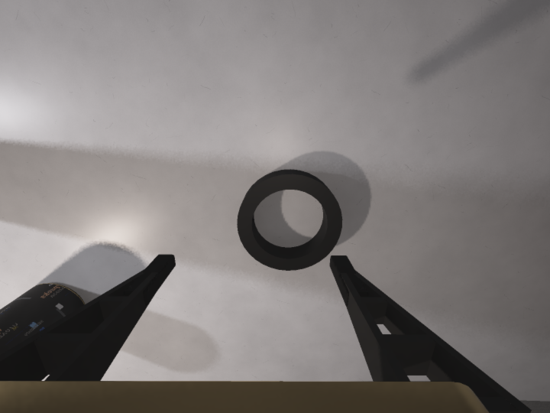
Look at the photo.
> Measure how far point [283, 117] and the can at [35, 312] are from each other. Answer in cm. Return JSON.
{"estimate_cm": 33.1}
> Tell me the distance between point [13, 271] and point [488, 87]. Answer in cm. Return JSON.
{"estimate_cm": 55.1}
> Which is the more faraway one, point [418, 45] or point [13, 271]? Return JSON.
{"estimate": "point [13, 271]"}
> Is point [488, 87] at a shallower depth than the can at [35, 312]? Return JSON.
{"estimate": true}
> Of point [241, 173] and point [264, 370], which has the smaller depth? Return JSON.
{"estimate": "point [241, 173]"}
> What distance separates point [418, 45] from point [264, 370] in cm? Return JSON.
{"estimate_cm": 42.4}
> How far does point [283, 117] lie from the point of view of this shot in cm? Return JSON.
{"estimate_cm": 22.4}
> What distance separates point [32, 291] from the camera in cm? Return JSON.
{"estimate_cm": 27.4}
